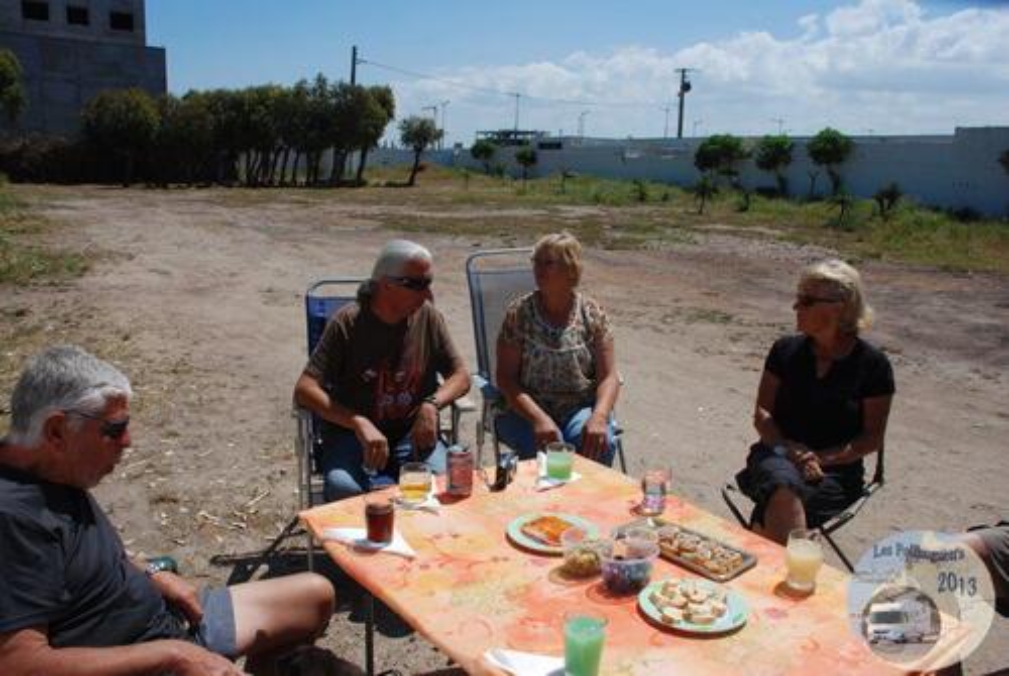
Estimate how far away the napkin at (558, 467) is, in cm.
302.1
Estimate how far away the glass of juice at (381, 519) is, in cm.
246.1
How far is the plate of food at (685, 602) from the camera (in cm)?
208.6
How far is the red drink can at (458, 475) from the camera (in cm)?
286.1
